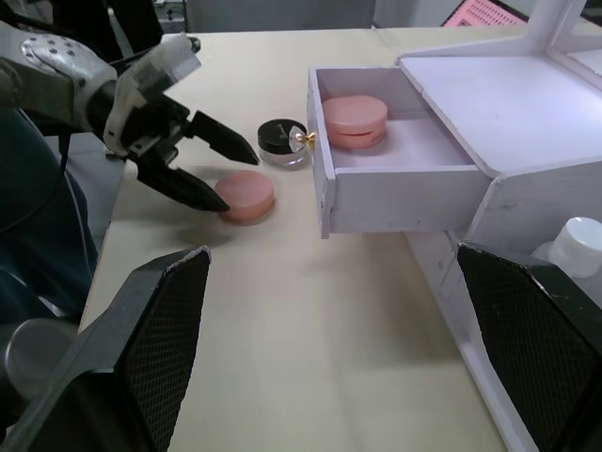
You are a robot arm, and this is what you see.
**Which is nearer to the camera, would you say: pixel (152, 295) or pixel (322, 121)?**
Pixel (152, 295) is in front.

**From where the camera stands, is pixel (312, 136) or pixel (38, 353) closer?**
Pixel (312, 136) is closer.

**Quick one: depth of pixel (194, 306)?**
Roughly 87 millimetres from the viewpoint.

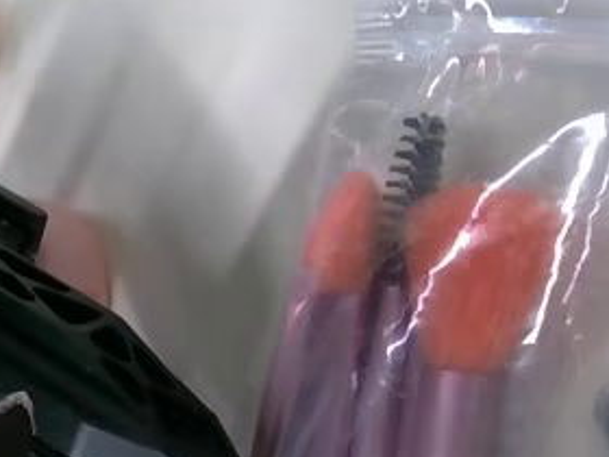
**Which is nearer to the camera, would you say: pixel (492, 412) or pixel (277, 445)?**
Pixel (492, 412) is in front.

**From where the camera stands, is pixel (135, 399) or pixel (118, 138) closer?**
Pixel (135, 399) is closer.

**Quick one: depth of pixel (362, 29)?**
Roughly 142 millimetres from the viewpoint.

